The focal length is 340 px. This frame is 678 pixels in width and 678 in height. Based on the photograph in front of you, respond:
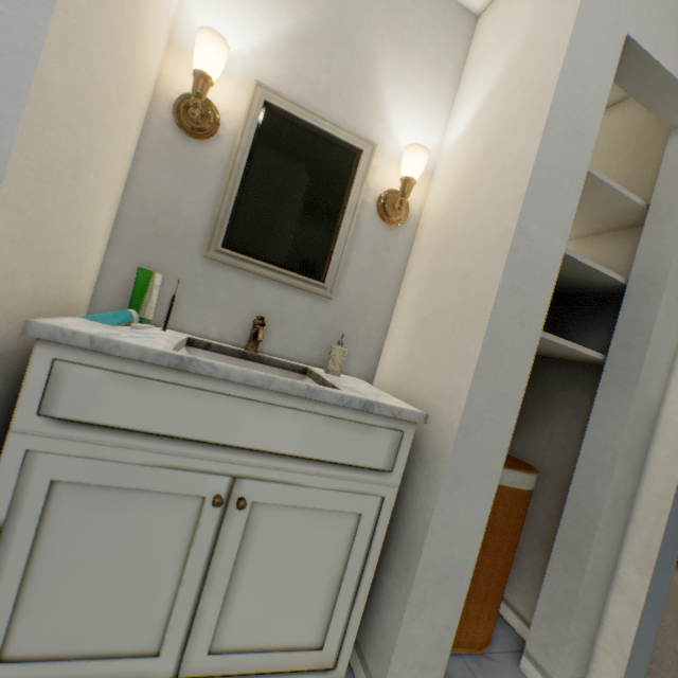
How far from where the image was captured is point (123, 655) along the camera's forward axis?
77cm

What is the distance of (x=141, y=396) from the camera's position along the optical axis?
733mm

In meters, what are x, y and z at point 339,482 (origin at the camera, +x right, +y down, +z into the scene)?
(0.00, 0.38, 0.90)

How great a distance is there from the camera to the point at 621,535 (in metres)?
1.21

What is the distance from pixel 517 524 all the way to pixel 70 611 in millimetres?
1381

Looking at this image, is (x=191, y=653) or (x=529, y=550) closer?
(x=191, y=653)

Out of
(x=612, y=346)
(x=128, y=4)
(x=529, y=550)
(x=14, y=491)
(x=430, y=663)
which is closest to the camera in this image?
(x=14, y=491)

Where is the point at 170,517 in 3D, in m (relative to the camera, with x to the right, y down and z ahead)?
(-0.39, 0.41, 0.78)

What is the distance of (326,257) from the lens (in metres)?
1.35

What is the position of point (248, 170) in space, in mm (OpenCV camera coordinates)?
(-328, -611, 1227)

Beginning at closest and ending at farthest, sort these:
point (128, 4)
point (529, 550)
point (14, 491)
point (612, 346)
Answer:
point (14, 491)
point (128, 4)
point (612, 346)
point (529, 550)

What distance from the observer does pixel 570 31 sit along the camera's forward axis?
95cm

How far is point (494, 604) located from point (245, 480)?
115cm

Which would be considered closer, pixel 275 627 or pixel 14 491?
pixel 14 491

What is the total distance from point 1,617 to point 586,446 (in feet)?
5.60

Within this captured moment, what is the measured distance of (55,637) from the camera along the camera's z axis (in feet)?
2.38

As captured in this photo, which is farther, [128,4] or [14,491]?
[128,4]

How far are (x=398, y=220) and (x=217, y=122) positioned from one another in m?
0.76

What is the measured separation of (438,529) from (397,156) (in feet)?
4.50

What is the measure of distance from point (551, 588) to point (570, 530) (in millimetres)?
226

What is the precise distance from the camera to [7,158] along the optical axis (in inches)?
22.8

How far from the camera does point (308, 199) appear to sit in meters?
1.31

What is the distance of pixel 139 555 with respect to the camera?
766 millimetres
